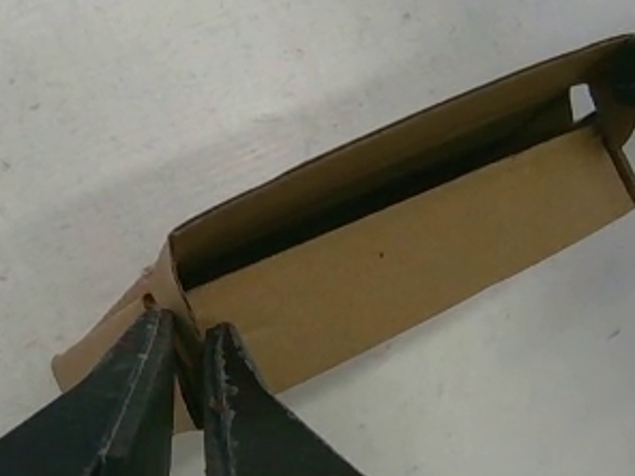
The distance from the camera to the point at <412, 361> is 26.6cm.
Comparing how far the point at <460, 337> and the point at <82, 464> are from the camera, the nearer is the point at <82, 464>.
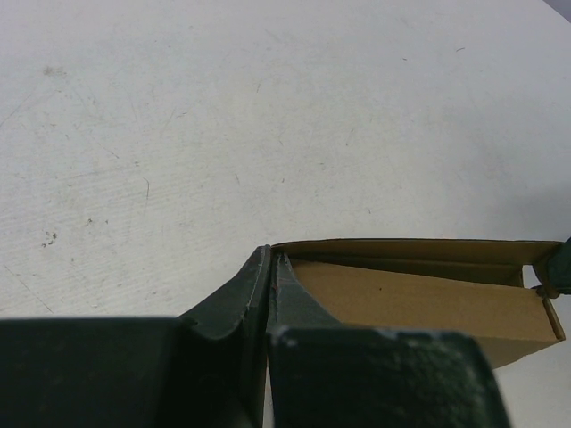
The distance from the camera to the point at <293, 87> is 32.6cm.
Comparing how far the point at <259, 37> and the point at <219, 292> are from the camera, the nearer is the point at <219, 292>.
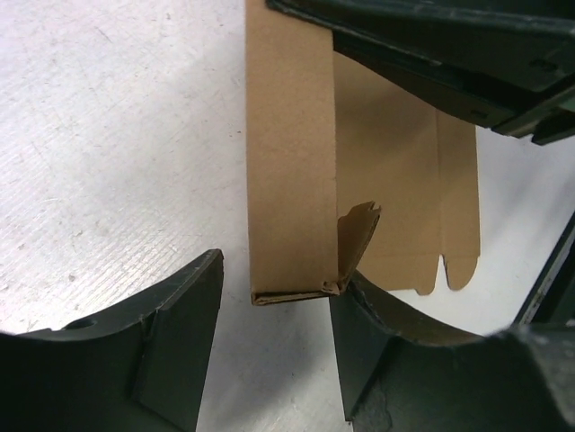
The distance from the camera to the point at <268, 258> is 9.9cm.
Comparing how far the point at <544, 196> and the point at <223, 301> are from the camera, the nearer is the point at <223, 301>.
